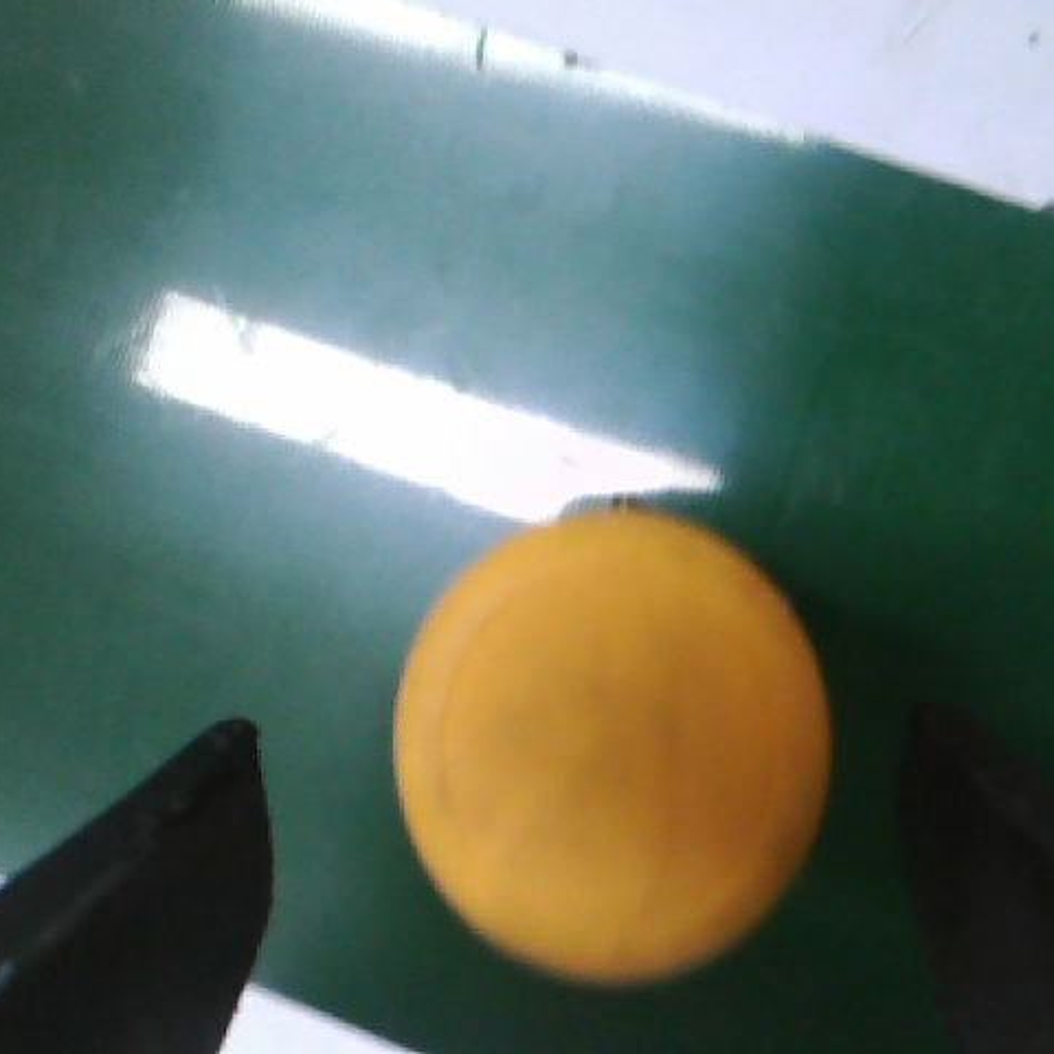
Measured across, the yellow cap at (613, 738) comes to 4.9 cm.
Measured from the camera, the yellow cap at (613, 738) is 11.2 cm away.
